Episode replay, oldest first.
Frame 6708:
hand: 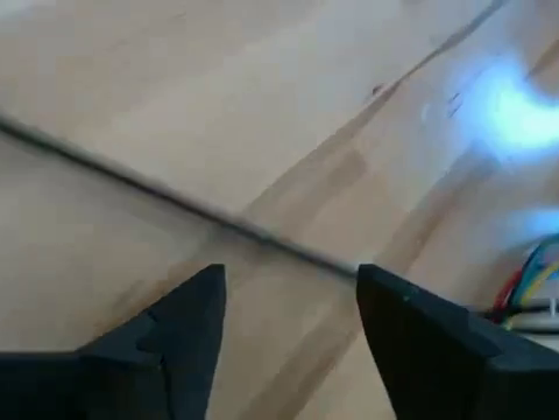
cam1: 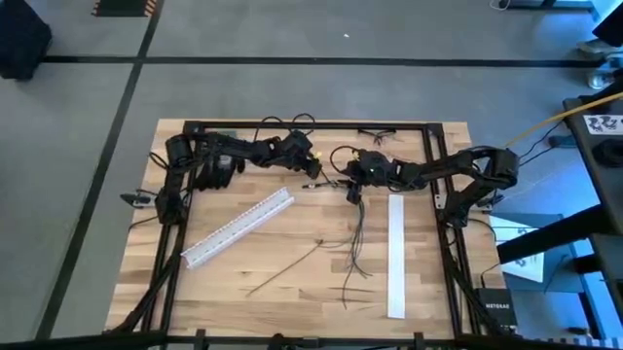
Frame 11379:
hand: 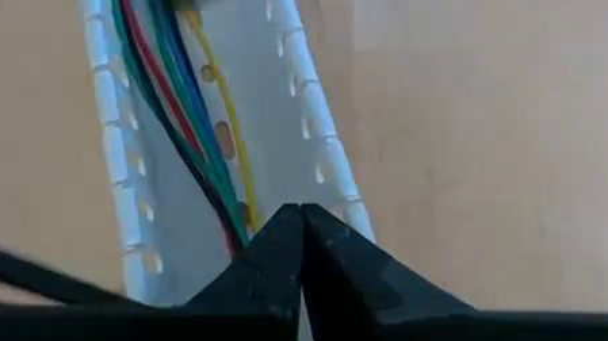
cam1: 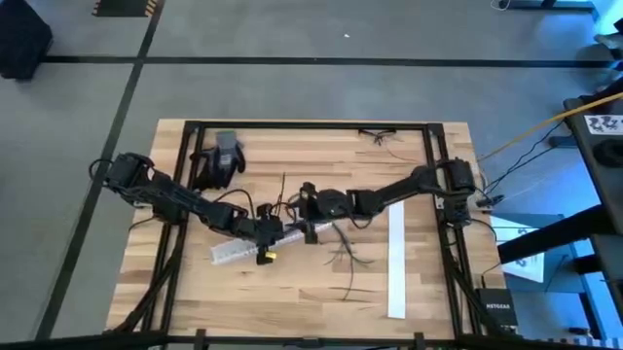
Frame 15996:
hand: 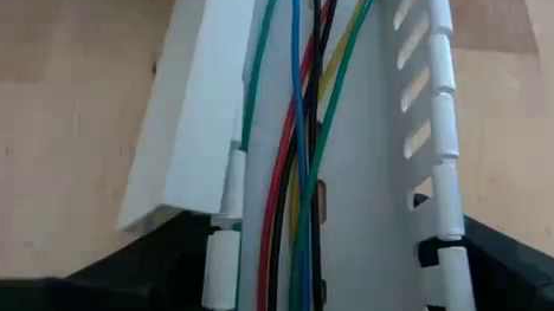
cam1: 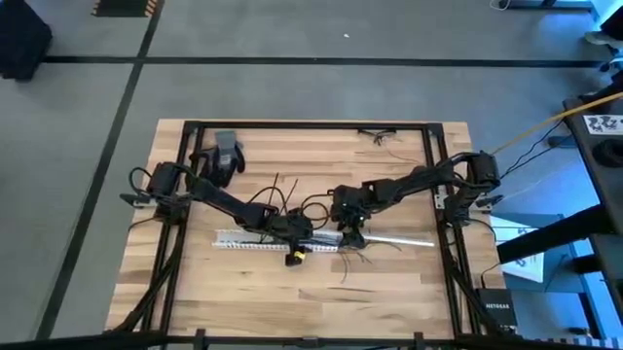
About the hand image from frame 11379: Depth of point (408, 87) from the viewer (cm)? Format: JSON {"result_cm": 16.2}
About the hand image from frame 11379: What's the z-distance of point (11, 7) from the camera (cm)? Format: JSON {"result_cm": 15.4}
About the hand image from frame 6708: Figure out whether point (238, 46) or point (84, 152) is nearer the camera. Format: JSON {"result": "point (84, 152)"}
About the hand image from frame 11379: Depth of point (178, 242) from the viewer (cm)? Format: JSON {"result_cm": 13.5}
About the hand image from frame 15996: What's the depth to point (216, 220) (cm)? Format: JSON {"result_cm": 8.3}
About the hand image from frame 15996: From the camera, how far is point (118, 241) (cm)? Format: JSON {"result_cm": 11.2}
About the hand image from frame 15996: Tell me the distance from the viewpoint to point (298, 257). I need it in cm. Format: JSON {"result_cm": 11.0}
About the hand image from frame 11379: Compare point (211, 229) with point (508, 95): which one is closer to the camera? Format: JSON {"result": "point (211, 229)"}
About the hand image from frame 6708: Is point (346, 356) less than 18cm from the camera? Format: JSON {"result": true}
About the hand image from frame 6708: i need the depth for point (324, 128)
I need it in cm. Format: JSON {"result_cm": 14.6}
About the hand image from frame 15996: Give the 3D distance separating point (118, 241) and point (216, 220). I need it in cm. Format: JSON {"result_cm": 4.5}
